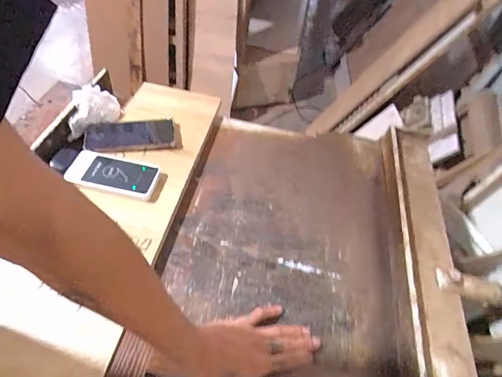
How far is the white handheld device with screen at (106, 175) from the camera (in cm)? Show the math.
Edges: (70, 164), (156, 184)
True span across the line of sight: about 15.5 cm
Apparent span = sqrt((156 - 70)^2 + (184 - 164)^2) = 88 px
Focal length: about 340 px
Distance from the camera = focal length * true span / apparent span = 340 * 15.5 / 88 = 59.9 cm
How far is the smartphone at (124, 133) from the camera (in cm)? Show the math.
Edges: (83, 140), (176, 134)
True span across the line of sight: about 18.6 cm
Apparent span = sqrt((176 - 83)^2 + (140 - 134)^2) = 93 px
Distance from the camera = focal length * true span / apparent span = 340 * 18.6 / 93 = 68.0 cm
